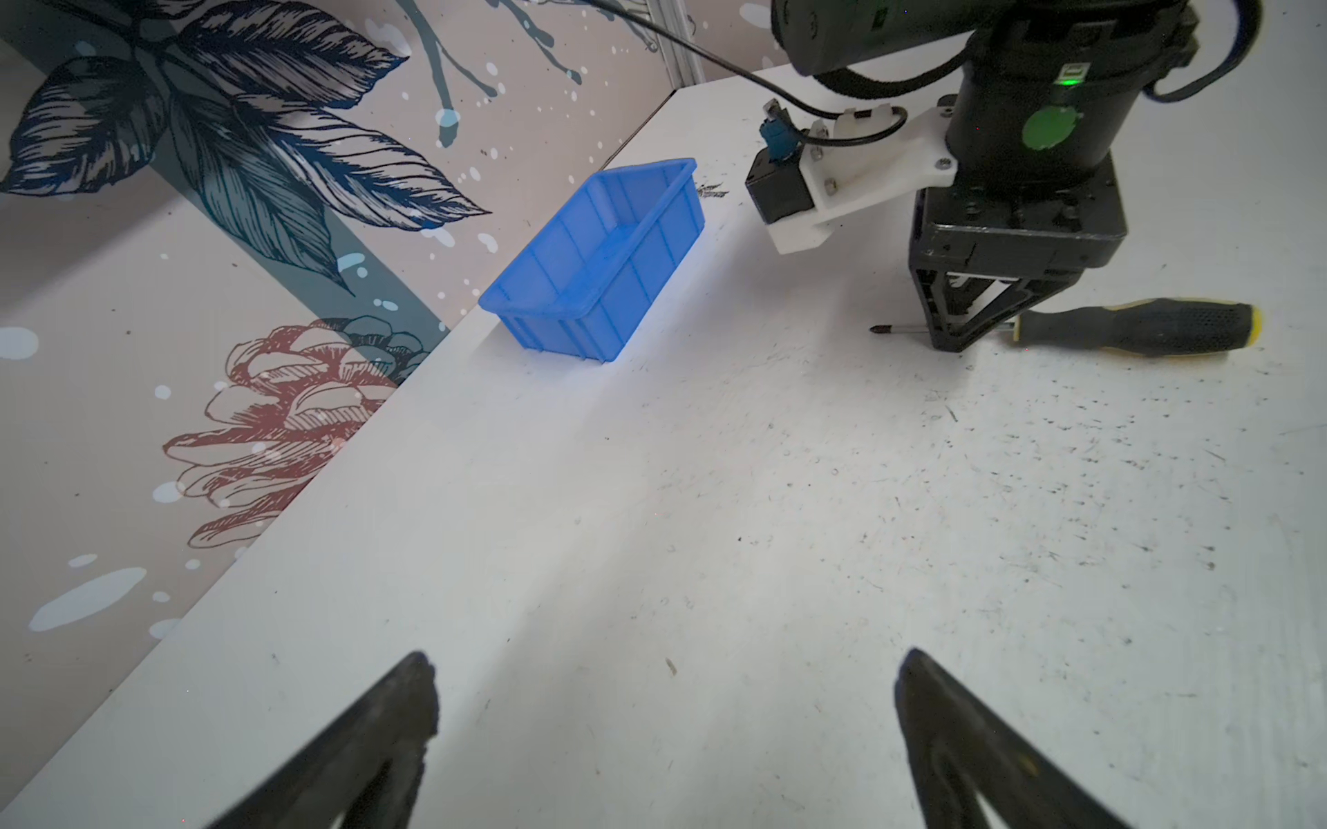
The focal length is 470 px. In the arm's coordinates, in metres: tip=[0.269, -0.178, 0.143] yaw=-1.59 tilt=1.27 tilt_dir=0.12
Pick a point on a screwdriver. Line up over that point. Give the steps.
Screwdriver: pixel (1149, 326)
Where the gripper would land: (791, 778)
Error right in the image ≈ 0.205 m
Error up in the image ≈ 0.148 m
Image right, in the arm's axes = (cos(yaw), sin(yaw)) = (cos(-1.59), sin(-1.59)) = (-0.019, -1.000)
Image up, in the arm's axes = (-sin(yaw), cos(yaw)) = (1.000, -0.019)
Move = error right × image right + error up × image up = 0.205 × (-0.019, -1.000) + 0.148 × (1.000, -0.019) = (0.144, -0.208) m
Goal = tip + move = (0.269, -0.178) + (0.144, -0.208) = (0.413, -0.386) m
Length of the move = √(0.144² + (-0.208)²) = 0.253 m
Lined up already (within 0.02 m)? 0.253 ≥ 0.02, so no
